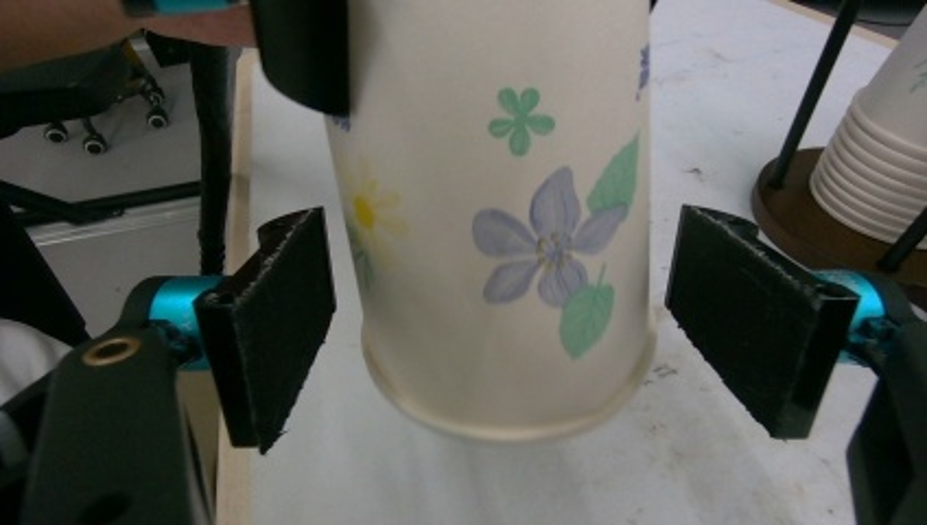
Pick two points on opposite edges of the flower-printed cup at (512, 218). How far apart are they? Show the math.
Physical size: about 6.2 cm
Edge pixels: (346, 222), (647, 216)
Size in pixels = sqrt((647 - 346)^2 + (222 - 216)^2) = 301 px
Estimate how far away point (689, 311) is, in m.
0.10
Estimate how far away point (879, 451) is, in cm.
6.3
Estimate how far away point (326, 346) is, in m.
0.21
